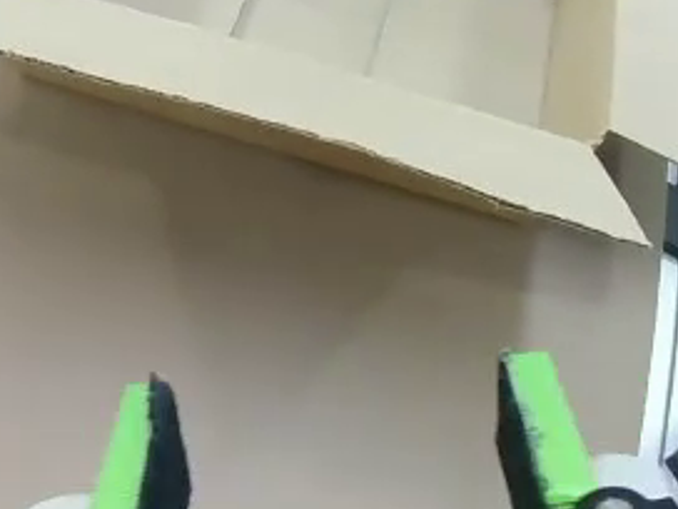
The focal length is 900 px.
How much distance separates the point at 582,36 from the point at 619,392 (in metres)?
0.235

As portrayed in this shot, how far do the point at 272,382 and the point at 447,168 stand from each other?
170 millimetres

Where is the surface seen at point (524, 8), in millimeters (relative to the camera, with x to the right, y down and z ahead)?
(142, -184, 655)

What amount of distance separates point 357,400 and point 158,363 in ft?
0.376

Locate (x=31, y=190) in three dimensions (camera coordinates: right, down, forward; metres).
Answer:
(-0.183, -0.036, 0.513)

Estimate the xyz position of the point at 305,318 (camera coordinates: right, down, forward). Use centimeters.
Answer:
(-1.9, 3.7, 52.1)

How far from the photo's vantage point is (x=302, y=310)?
1.715ft

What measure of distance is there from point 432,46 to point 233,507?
0.343 metres

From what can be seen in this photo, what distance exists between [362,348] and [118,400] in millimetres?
143

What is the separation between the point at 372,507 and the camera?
0.486 metres

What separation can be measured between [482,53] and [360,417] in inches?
11.05

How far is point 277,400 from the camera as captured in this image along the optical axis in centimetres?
49.8

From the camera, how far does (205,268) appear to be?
51.9cm

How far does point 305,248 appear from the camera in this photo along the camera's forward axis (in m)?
0.539

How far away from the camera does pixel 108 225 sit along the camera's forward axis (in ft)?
1.691

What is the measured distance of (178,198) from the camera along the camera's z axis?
0.533 metres

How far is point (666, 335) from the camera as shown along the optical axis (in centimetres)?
72.3

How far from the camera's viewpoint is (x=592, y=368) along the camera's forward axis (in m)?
0.546
